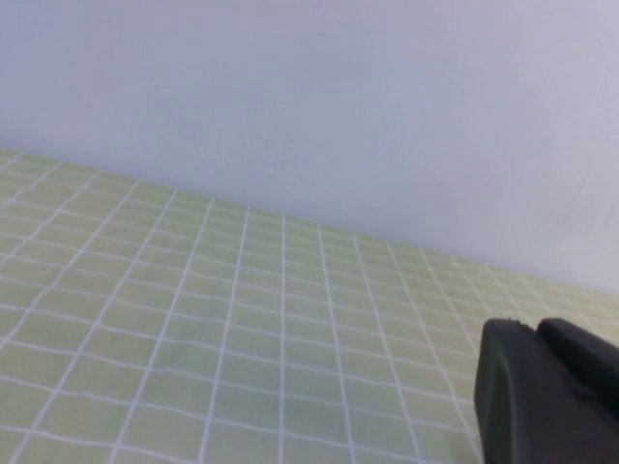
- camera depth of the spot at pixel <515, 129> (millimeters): 734
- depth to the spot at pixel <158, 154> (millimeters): 749
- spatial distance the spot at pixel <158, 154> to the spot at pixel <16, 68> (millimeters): 187
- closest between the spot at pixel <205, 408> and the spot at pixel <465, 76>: spot at pixel <205, 408>
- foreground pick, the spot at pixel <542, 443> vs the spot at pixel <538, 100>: spot at pixel <542, 443>
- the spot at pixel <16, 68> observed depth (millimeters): 697
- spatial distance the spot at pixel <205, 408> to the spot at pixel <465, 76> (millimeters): 513
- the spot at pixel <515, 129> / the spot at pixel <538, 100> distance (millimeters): 42
